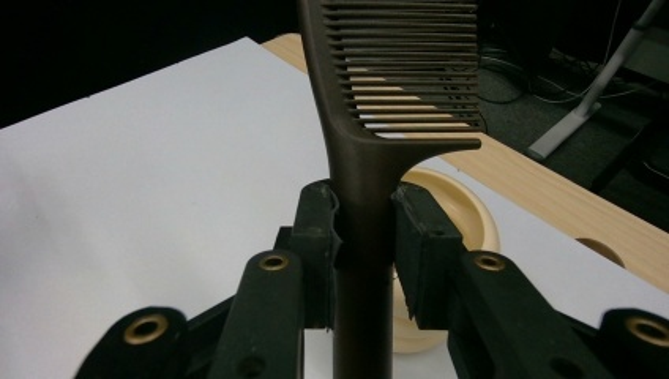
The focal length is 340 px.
Using depth, how far is the surface at (153,258) from the surface at (171,207)?
A: 5.5 cm
B: 8.3 cm
C: 2.4 cm
D: 3.6 cm
A
How far would I have to move to get from the surface at (660,223) to the surface at (540,144) in a straight line?
A: 43.4 cm
B: 93.1 cm
A
The surface at (171,207) is how far from the camera?
A: 78.8 cm
B: 51.0 cm
C: 33.0 cm
D: 121.9 cm
C
What's the camera depth reading for the surface at (153,258)?
A: 14.1 cm
B: 29.4 cm
B
